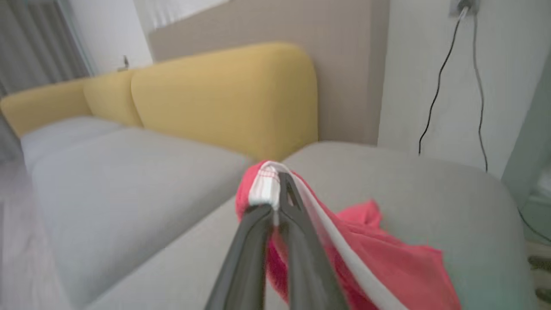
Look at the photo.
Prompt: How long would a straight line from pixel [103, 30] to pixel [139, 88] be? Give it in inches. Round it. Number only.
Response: 51

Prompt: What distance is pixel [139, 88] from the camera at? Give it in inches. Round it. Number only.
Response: 47

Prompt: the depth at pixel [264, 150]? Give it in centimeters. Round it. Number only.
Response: 76

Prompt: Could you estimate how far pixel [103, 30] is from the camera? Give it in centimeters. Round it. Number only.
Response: 184

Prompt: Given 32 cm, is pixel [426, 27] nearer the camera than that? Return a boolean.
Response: false

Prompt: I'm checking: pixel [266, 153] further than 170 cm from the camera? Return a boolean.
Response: false

